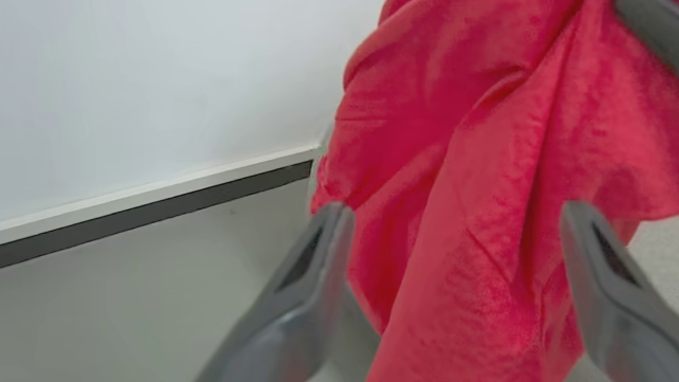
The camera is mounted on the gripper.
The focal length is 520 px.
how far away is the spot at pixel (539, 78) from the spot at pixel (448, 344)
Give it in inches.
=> about 3.6 inches
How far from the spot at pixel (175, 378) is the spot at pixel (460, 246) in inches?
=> about 23.3 inches
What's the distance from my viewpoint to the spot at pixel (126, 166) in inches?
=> about 29.1 inches
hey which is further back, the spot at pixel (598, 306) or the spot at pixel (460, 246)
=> the spot at pixel (460, 246)
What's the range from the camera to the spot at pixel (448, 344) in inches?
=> about 6.6 inches
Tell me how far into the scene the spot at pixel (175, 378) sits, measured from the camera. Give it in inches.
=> about 26.1 inches
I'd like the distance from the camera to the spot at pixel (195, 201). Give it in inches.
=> about 33.4 inches
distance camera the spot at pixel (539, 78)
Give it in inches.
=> about 5.8 inches
